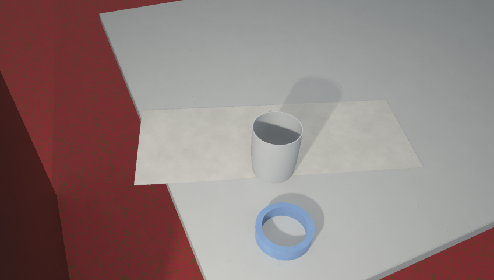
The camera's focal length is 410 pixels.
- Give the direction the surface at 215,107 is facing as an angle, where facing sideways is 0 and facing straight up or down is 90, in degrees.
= 86
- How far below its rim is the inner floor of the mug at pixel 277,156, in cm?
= 10.0
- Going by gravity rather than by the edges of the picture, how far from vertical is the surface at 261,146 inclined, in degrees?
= 0
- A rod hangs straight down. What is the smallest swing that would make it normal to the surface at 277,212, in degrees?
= 90
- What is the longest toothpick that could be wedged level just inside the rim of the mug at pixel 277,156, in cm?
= 8.6
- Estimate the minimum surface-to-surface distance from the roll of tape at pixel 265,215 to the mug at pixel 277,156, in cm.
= 5.9
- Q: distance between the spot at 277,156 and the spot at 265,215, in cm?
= 10.2
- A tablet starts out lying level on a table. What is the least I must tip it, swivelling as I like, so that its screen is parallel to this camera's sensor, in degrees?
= 46
